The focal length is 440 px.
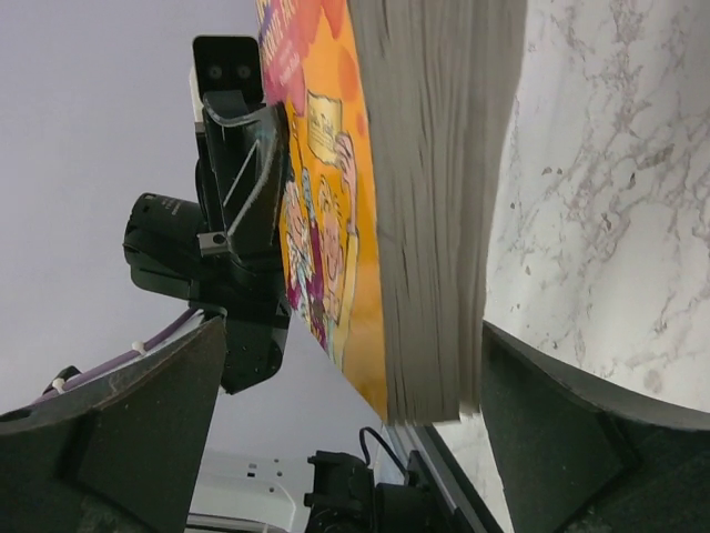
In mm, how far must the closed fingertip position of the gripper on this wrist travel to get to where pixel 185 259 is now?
190

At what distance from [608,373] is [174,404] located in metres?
0.267

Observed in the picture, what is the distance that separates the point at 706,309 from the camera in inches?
8.48

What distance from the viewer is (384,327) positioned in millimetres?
93

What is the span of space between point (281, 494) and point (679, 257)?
0.405 metres

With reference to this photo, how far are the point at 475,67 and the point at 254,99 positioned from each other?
0.761 ft

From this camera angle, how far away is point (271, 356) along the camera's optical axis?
334mm

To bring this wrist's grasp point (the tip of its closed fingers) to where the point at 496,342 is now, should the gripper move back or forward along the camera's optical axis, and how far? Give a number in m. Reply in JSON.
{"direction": "back", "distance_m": 0.027}

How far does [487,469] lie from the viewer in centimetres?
40.2

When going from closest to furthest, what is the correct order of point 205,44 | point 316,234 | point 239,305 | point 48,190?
point 316,234 → point 205,44 → point 239,305 → point 48,190

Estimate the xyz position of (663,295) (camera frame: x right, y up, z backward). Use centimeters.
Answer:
(17.5, -1.6, -24.1)

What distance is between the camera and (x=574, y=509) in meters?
0.080

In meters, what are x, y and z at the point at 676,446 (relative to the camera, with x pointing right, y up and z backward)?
(0.041, -0.023, -0.054)

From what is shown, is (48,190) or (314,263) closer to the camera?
(314,263)

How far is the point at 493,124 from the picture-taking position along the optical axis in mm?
85

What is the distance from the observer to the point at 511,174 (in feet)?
1.516

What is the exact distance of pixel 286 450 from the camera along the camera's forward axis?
2.627ft

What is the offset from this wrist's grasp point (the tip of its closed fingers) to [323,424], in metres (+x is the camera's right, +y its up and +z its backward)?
(-0.053, -0.271, -0.655)

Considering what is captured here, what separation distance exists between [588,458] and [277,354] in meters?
0.284

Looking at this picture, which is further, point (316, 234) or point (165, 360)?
point (316, 234)

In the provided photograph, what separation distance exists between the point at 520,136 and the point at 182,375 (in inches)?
17.38

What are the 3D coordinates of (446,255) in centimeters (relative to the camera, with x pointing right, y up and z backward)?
(1.9, 0.2, -9.0)

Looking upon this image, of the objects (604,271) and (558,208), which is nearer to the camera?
(604,271)

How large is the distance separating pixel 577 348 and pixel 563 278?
5.9cm

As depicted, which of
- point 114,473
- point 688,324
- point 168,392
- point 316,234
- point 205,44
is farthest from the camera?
point 205,44

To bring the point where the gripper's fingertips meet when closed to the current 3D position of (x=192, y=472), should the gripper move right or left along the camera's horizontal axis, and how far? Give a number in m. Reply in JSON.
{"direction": "left", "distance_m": 0.042}

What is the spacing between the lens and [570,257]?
13.11 inches
